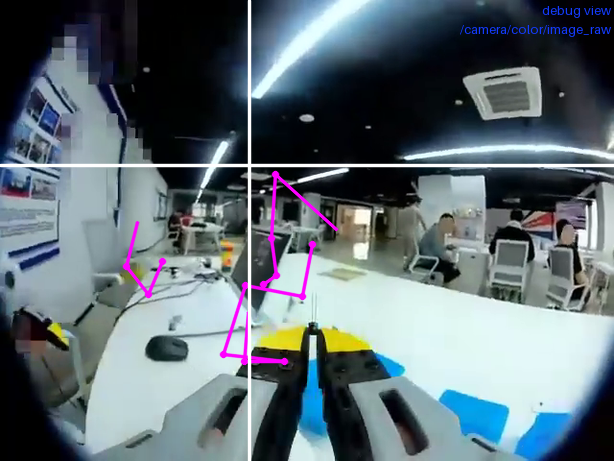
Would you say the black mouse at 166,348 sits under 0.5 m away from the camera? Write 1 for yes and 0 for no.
1
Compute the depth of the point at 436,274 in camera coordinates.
2.22 m
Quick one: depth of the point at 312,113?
2.67 m
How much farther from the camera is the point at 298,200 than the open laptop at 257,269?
4.37 m
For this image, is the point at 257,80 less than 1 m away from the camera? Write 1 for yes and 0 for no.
0
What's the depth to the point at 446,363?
0.28 m
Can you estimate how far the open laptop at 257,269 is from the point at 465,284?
2.89 m
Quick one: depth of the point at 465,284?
2.17 m
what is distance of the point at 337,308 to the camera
0.62 m
